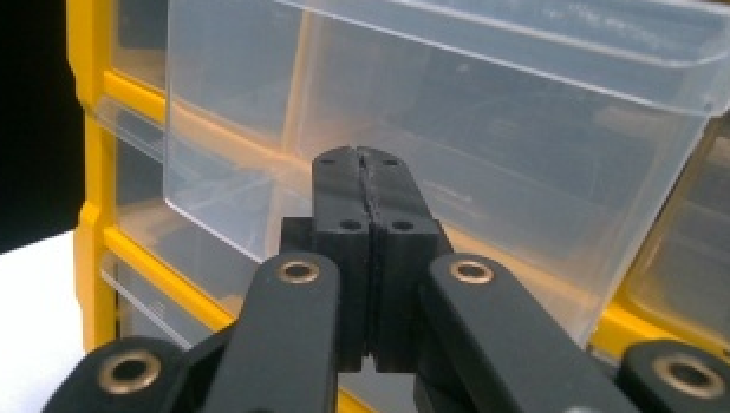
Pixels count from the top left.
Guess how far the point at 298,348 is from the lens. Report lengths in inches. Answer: Roughly 2.4 inches from the viewpoint.
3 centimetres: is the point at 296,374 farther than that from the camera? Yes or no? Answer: Yes
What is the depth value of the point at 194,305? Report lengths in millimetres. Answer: Its depth is about 256 millimetres.
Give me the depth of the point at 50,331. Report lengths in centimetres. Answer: 36.2 centimetres from the camera.
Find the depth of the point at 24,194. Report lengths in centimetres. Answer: It's about 45.2 centimetres away.
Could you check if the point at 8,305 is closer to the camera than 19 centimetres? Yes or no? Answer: No
